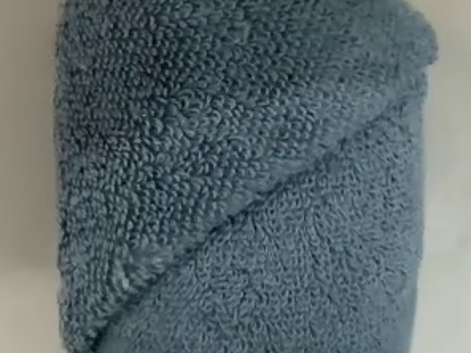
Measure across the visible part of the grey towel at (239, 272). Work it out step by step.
Actual span: about 7.7 cm
Opposite edges: (59, 272), (417, 272)
Span in pixels = 417 - 59 = 358 px
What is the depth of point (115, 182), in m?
0.108
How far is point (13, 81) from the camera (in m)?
0.146
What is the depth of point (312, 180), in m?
0.107
